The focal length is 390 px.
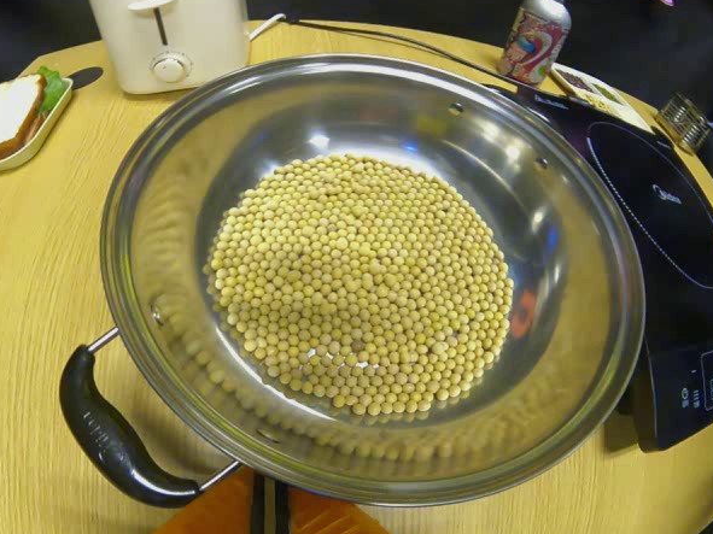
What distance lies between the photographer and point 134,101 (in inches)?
11.56

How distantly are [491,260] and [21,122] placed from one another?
0.396 meters

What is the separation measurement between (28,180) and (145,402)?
0.239 m

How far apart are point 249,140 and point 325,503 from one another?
0.219 metres

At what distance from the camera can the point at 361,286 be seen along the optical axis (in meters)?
0.212

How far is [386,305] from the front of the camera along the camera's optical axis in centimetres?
20.9

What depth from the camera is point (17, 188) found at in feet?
0.724

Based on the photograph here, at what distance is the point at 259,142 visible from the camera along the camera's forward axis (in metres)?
0.226

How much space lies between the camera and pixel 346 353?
7.51 inches

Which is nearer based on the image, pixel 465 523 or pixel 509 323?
pixel 465 523

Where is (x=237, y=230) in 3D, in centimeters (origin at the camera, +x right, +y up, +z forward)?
(-6.7, 2.4, 21.2)

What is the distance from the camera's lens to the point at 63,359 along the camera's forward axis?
16.8 cm

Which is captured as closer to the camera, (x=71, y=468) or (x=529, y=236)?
(x=71, y=468)

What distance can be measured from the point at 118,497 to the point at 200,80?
36.8cm

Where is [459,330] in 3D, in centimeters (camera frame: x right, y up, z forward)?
(5.9, -3.9, 21.0)

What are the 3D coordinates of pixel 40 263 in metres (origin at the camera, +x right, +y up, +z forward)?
(-0.208, 0.009, 0.195)

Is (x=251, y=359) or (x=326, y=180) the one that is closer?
(x=251, y=359)

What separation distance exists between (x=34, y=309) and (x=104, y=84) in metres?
0.298

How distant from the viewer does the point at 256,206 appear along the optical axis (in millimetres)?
223

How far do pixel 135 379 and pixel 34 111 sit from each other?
301 mm

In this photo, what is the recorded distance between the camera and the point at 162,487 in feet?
0.345
